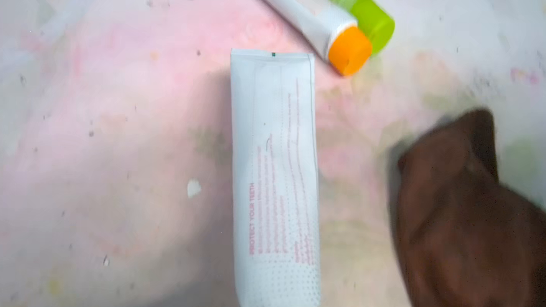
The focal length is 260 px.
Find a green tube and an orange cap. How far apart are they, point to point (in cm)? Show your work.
Green tube: pixel (375, 23), depth ≈ 19.2 cm
Orange cap: pixel (350, 51), depth ≈ 18.2 cm
Difference across the image ≈ 3.2 cm
Depth difference = 19.2 - 18.2 = 1.0 cm
Distance = √(difference across the image² + depth difference²) = √(3.2² + 1.0²) = 3.4 cm
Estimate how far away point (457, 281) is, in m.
0.15
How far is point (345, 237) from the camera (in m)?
0.16
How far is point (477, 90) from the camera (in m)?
0.22
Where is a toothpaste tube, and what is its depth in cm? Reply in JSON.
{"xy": [327, 25], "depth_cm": 19.0}
